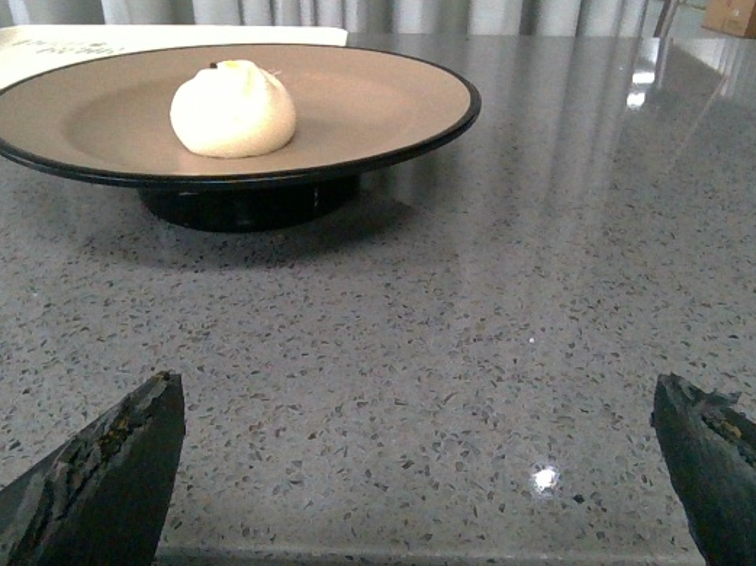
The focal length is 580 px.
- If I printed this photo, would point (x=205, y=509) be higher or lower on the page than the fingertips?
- lower
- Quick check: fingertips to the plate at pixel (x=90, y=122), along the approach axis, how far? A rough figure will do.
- roughly 21cm
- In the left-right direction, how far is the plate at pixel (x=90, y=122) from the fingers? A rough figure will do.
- 14cm left
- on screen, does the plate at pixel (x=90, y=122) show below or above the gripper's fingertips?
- above
